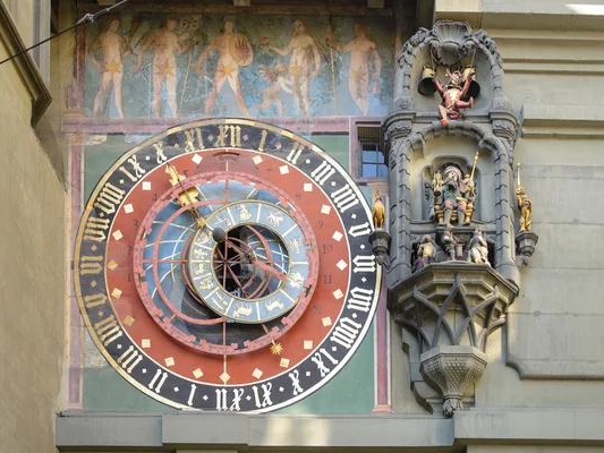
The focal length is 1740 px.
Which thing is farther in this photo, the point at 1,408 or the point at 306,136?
the point at 306,136

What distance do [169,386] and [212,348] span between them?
21.3 inches

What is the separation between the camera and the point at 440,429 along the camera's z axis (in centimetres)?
1593

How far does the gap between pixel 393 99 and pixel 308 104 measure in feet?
2.91

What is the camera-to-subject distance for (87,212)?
16.9 metres

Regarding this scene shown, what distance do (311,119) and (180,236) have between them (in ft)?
6.00

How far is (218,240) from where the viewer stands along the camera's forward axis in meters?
16.4

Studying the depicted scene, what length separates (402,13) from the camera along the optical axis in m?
17.8

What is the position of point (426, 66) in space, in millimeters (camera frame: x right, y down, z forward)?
(1230, -1582, 17132)

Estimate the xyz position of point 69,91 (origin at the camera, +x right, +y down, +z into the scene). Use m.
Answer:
(-2.33, -1.36, 17.39)

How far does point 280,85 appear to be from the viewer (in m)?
17.5

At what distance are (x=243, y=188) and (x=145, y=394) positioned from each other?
224cm

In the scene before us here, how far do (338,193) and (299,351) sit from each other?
5.53ft

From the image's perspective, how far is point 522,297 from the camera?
16449 mm

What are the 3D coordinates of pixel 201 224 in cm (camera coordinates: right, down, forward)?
(-97, -2, 1660)

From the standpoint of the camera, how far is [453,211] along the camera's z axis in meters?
16.4

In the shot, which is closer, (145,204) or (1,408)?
(1,408)

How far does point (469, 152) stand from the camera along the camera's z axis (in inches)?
667

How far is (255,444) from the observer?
1588cm

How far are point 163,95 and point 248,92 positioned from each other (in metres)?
0.85
